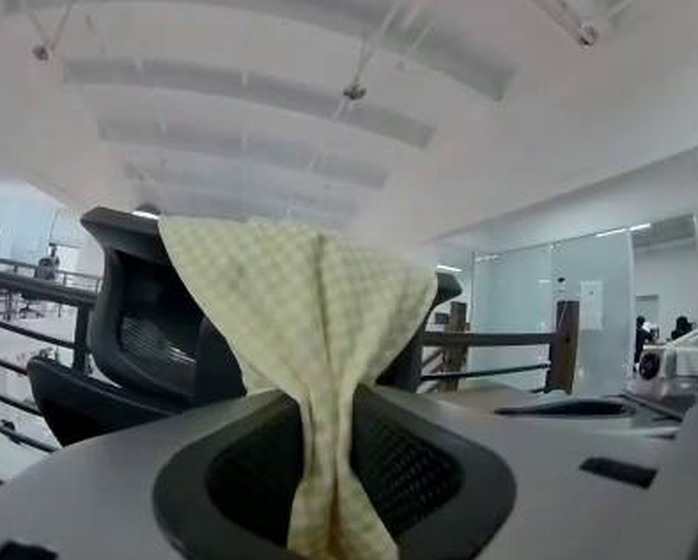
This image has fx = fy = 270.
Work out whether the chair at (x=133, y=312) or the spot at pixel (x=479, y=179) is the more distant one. the spot at pixel (x=479, y=179)
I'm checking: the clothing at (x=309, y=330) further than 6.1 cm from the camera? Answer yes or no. Yes.
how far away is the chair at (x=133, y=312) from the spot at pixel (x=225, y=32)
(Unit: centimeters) That's roughly 315.1 cm.
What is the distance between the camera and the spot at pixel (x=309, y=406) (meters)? Close to 0.101 m.
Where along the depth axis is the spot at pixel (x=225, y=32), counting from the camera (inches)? Approximately 72.6 in.
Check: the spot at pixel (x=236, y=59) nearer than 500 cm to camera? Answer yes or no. Yes.
